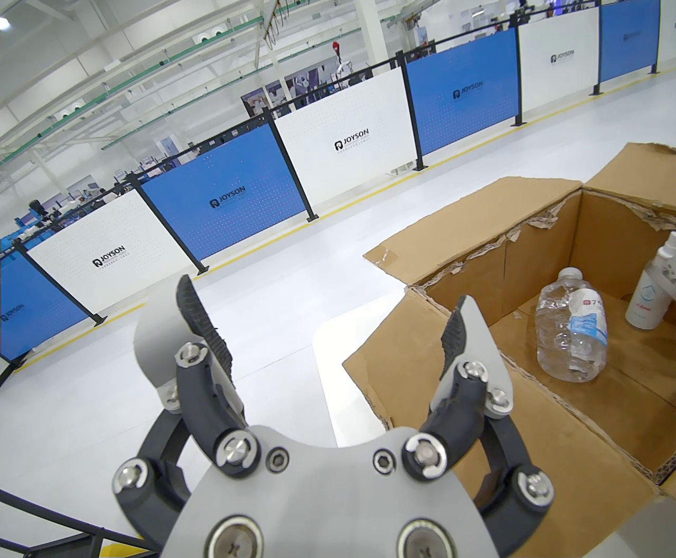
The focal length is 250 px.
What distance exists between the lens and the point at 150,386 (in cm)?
167.7

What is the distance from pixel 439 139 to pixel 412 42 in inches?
442.78

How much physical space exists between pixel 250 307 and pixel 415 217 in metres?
1.526

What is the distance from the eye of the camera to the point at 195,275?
9.396 feet

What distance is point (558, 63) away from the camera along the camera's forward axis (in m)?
2.682

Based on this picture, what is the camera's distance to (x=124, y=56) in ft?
19.971

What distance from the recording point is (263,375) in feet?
4.606

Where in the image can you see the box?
(475,286)

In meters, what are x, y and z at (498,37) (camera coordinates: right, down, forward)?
(1.803, -2.624, 2.434)

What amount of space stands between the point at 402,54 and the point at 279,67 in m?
7.176

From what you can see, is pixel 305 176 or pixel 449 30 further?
pixel 449 30

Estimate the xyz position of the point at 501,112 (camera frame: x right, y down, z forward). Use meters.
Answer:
(2.032, -2.020, 2.824)

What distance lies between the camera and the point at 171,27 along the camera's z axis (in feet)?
19.847

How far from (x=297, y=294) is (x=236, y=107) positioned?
340.36 inches

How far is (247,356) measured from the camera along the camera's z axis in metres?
1.554

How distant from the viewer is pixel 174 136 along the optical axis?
25.297ft

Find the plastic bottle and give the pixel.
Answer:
(570, 338)

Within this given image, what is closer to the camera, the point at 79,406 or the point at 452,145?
the point at 79,406

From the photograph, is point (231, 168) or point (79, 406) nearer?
point (79, 406)
